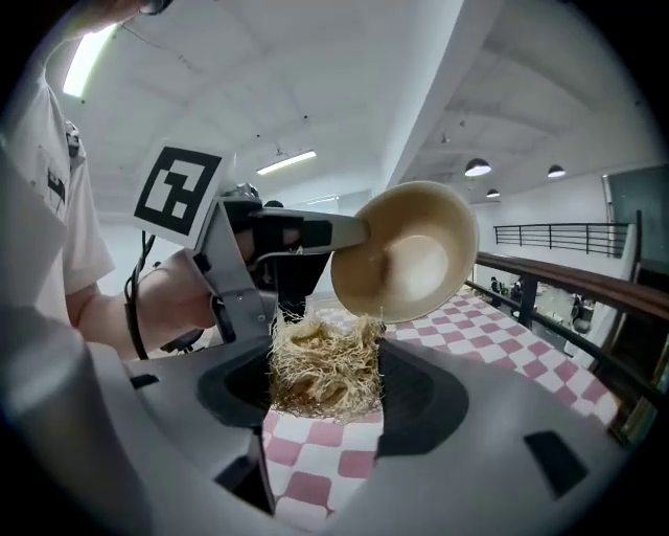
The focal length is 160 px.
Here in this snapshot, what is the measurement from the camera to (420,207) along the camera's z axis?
0.122 meters

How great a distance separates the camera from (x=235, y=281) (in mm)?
87

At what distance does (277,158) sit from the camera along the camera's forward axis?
11.195 ft

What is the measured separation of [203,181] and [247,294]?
76mm

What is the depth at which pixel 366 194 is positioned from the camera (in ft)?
12.426

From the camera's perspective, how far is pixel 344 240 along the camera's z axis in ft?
0.430

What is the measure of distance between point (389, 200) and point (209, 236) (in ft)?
0.468

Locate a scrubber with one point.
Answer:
(322, 372)

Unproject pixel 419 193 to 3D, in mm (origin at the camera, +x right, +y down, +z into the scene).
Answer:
(73, -58, 114)

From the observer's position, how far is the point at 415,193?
0.385 feet

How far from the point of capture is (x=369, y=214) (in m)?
0.149

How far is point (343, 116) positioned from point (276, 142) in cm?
152.1

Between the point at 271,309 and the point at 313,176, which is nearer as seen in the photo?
the point at 271,309

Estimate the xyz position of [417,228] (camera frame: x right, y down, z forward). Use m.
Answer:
(0.080, -0.032, 0.134)

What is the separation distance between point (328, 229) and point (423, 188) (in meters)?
0.083

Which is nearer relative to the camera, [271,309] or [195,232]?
[195,232]

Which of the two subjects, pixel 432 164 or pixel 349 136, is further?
pixel 432 164

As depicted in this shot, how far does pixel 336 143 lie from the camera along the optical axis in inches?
125.87
